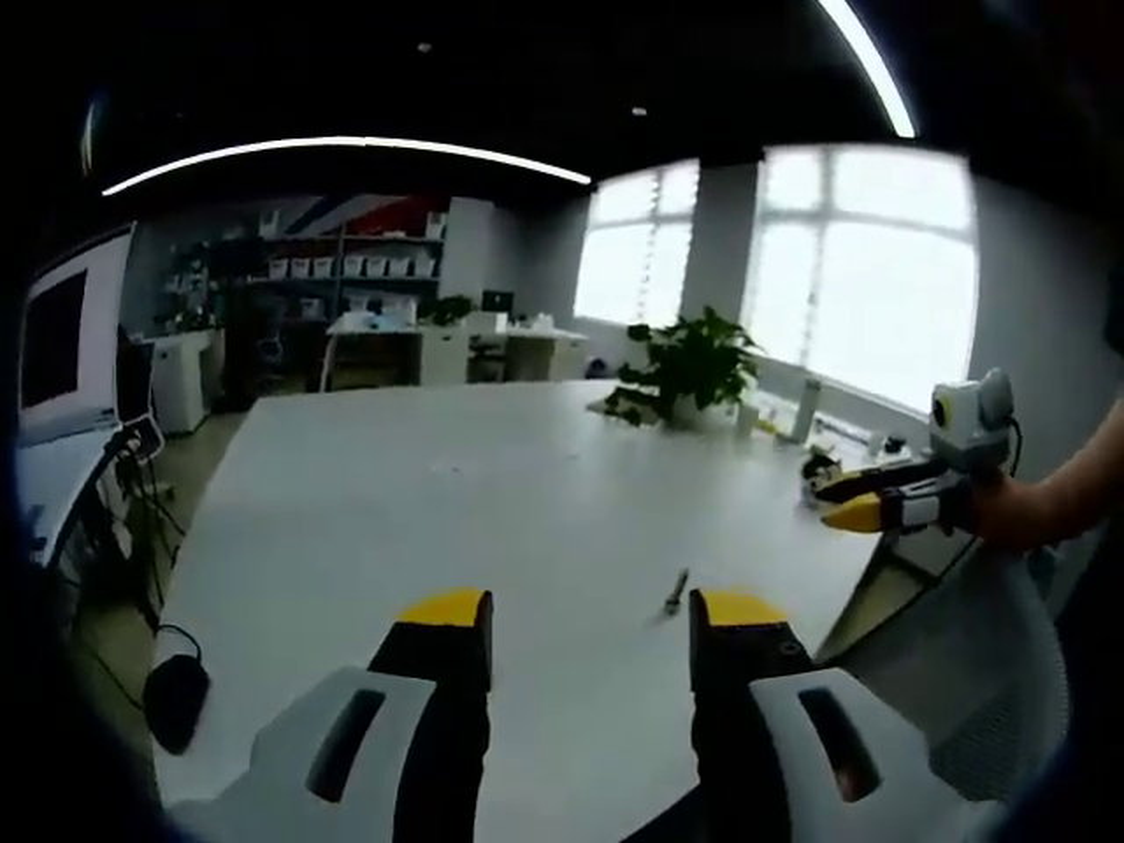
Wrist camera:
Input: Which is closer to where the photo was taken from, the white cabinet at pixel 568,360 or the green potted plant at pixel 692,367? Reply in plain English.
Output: Pretty sure it's the green potted plant.
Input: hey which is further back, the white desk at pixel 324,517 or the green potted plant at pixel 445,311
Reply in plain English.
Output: The more distant is the green potted plant.
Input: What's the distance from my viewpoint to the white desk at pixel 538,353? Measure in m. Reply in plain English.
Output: Maybe 3.437 m.
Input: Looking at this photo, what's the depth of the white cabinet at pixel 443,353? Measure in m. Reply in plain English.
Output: The depth is 2.829 m.
